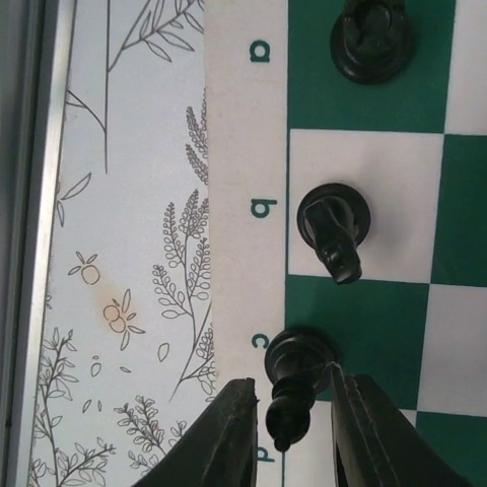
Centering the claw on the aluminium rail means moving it 0.084 m to the left and 0.029 m up.
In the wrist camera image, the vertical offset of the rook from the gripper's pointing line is 0.072 m up.
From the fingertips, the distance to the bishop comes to 0.009 m.
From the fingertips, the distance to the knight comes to 0.040 m.
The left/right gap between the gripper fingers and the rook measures 0.012 m to the right.
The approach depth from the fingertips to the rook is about 0.014 m.
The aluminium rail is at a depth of 0.125 m.
